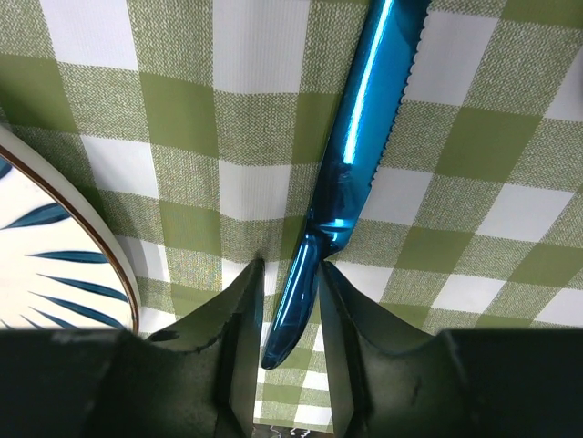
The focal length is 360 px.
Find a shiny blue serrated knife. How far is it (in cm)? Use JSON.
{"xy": [393, 25], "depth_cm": 9.1}
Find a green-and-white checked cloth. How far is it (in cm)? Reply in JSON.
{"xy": [185, 111], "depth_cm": 11.3}
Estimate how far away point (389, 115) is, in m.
0.107
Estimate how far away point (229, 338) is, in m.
0.075
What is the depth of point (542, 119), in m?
0.109
